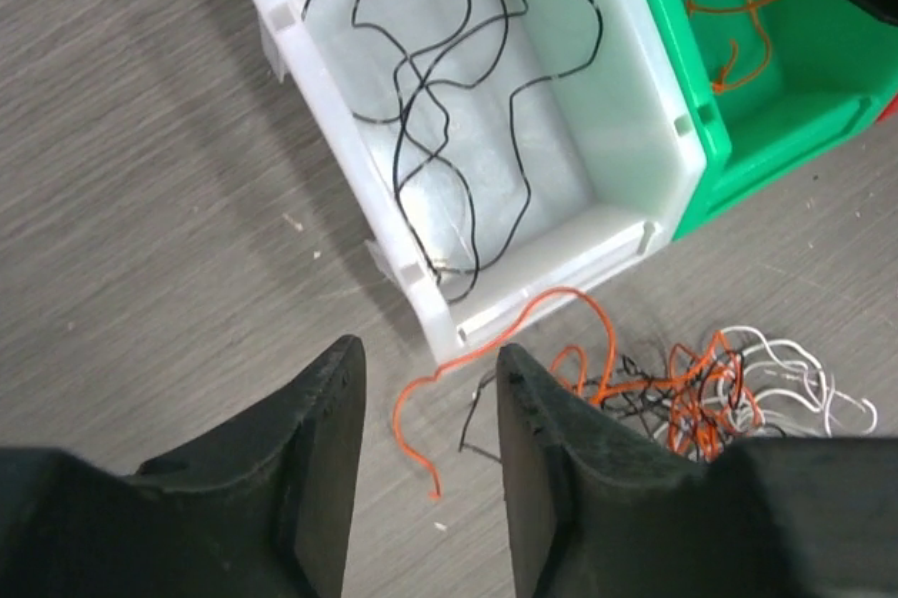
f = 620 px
> To get to the white plastic bin at column 608, row 154 in this view, which way must the green plastic bin at column 773, row 123 slide, left or right?
left
> Would the fingertips overshoot the white plastic bin at column 608, row 154 if the gripper advanced 69 mm? True or false?
False.
